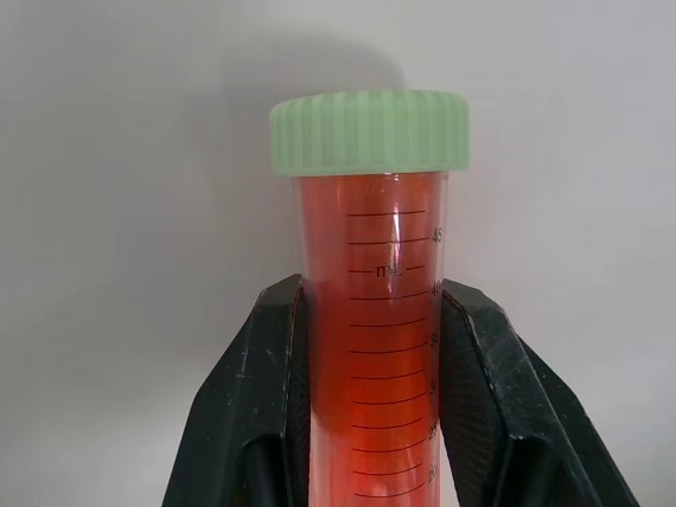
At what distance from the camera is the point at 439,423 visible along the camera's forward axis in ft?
0.300

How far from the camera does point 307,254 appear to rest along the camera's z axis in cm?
8.4

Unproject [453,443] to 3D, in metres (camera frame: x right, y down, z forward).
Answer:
(0.020, 0.033, 0.082)

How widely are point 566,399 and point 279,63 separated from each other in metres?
0.081

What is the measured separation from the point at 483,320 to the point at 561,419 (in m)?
0.019

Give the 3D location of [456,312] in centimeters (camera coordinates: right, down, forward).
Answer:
(2.0, 1.0, 8.0)

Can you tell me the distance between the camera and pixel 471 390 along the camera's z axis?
0.231 feet

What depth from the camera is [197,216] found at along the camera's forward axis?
4.09 inches

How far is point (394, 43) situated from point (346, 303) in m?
0.056

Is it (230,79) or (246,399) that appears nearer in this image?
(246,399)

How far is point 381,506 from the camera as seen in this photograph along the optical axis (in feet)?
0.293

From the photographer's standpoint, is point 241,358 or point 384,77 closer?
point 241,358

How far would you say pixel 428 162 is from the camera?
73mm

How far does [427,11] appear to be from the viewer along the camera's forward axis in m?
0.096

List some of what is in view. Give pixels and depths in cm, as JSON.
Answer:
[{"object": "ribbed cap", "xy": [371, 132], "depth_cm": 7.1}]

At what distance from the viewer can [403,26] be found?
0.317 feet

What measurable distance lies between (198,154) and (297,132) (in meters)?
0.036
